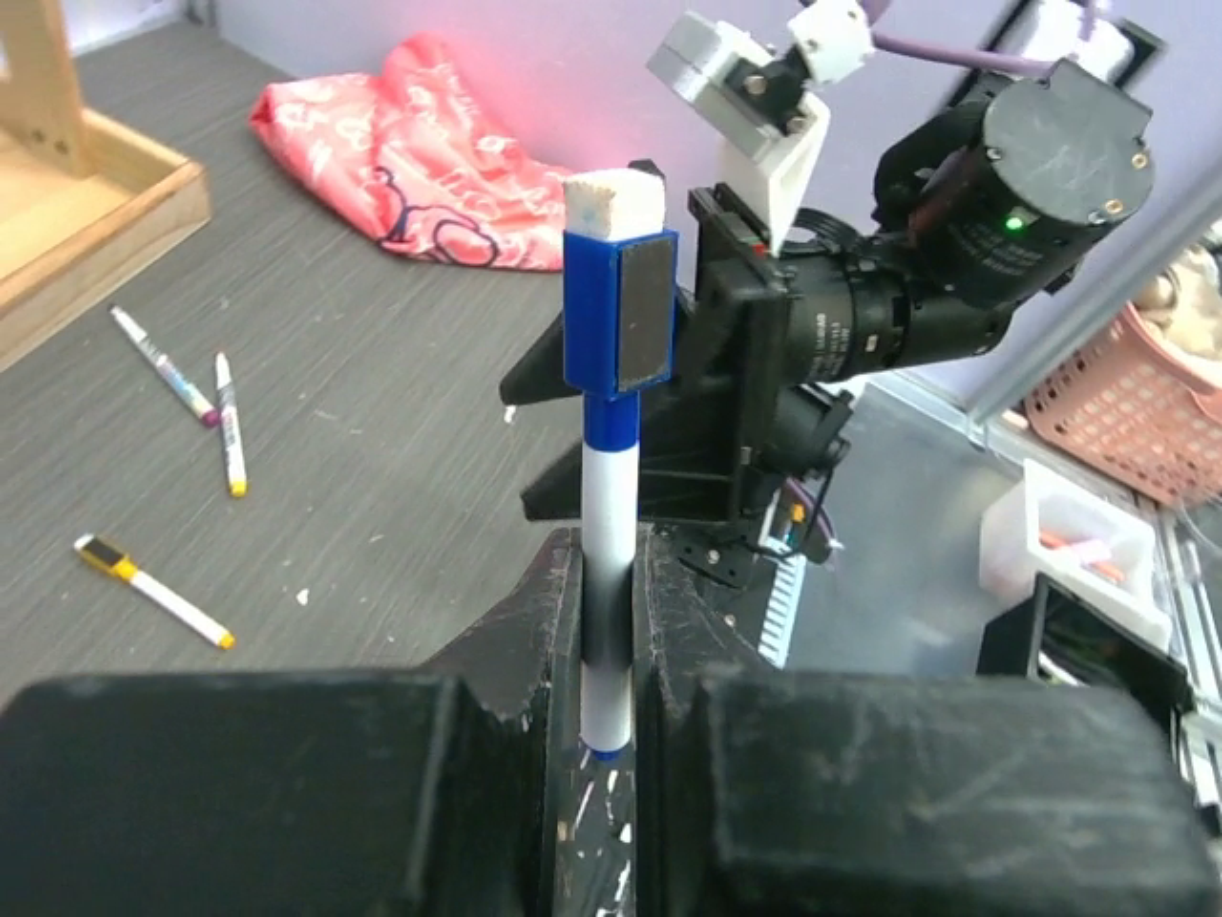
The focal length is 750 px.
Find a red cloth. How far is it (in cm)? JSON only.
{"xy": [396, 148], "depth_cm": 71.7}
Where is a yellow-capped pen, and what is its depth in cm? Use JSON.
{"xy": [96, 553], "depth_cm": 44.7}
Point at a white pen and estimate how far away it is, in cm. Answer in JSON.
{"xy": [231, 430], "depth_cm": 52.9}
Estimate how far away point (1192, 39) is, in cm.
59.2
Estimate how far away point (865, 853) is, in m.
0.030
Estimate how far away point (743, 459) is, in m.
0.275
